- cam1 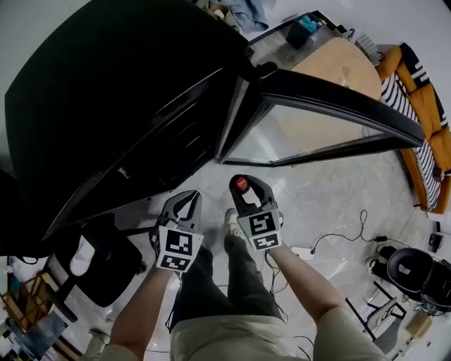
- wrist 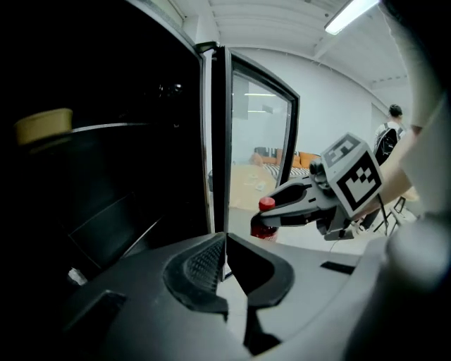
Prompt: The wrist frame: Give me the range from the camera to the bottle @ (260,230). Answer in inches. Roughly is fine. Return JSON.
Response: {"estimate_in": 7}

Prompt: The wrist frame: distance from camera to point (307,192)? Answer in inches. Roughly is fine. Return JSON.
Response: {"estimate_in": 6}

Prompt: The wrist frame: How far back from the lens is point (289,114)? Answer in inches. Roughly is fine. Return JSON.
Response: {"estimate_in": 15}

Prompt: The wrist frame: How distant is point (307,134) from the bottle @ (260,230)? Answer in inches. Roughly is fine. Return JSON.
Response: {"estimate_in": 104}

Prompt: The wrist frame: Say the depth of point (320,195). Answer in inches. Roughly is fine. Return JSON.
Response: {"estimate_in": 5}

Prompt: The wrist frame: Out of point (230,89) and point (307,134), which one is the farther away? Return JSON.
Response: {"estimate": "point (307,134)"}

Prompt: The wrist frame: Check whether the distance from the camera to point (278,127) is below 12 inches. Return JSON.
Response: {"estimate": false}

